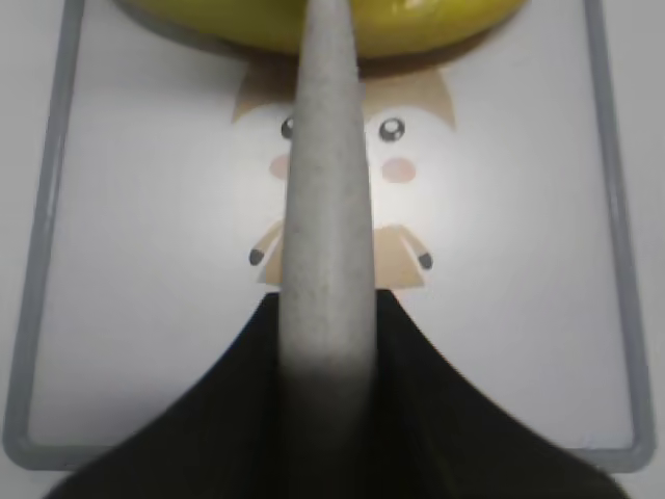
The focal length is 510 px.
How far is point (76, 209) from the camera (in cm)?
19.7
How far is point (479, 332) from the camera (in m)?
0.187
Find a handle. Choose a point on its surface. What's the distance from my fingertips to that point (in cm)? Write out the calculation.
Where the fingertips would meet: at (329, 337), depth ≈ 12.1 cm
Handle: at (330, 208), depth ≈ 9.6 cm
Ahead = object depth - fingertip depth = 9.6 - 12.1 = -2.5 cm
Right of the fingertips ≈ 0.0 cm
Down from the fingertips ≈ -3.0 cm
Total distance = sqrt(ahead^2 + right^2 + down^2) = sqrt((-2.5)^2 + 0.0^2 + (-3.0)^2) = 3.9 cm
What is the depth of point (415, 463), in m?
0.066
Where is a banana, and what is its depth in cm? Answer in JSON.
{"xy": [250, 21], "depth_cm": 18.7}
